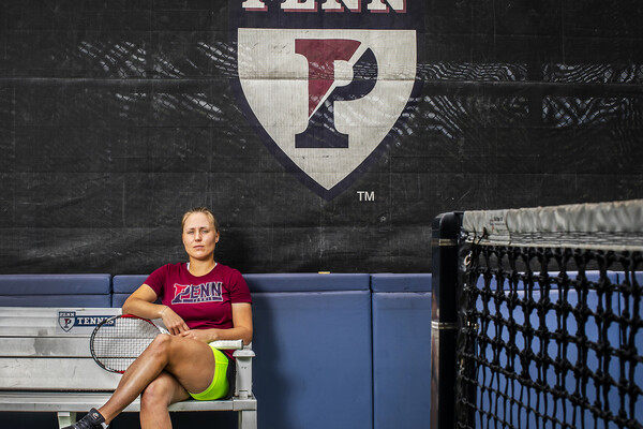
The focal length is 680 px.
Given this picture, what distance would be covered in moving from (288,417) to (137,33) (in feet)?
6.27

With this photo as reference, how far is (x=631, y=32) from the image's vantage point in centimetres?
329

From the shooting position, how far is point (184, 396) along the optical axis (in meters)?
2.63

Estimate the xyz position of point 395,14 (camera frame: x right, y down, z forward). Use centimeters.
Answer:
(36, -96, 327)

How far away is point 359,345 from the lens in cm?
316

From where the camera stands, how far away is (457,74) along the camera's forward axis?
326cm

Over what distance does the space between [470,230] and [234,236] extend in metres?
1.62

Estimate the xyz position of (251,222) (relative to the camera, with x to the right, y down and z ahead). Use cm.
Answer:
(-33, 4, 321)

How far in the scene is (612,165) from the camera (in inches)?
129

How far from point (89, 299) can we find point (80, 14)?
1.32 meters

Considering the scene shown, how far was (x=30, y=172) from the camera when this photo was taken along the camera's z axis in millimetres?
3158

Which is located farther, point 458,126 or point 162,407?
point 458,126

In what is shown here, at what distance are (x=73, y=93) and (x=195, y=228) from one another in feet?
2.99

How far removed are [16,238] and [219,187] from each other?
0.96 metres

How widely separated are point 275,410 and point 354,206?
101cm

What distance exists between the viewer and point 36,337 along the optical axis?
9.56 feet

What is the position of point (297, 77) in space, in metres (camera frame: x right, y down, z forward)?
(-0.11, -0.64, 3.22)

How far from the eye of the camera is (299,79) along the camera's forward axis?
3.22 m

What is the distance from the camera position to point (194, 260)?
2.96m

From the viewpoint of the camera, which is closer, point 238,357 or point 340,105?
point 238,357
